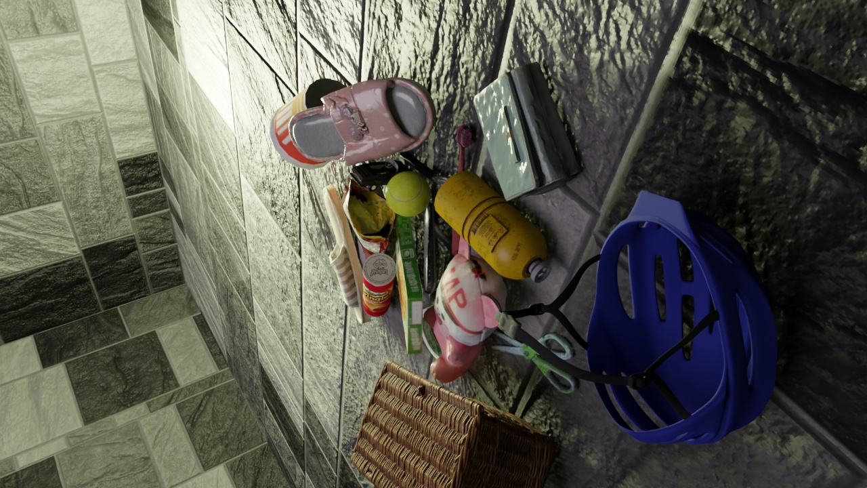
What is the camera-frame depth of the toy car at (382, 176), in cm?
91.5
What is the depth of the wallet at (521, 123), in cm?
66.5
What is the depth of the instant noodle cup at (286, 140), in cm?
102.9
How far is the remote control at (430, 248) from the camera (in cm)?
87.9
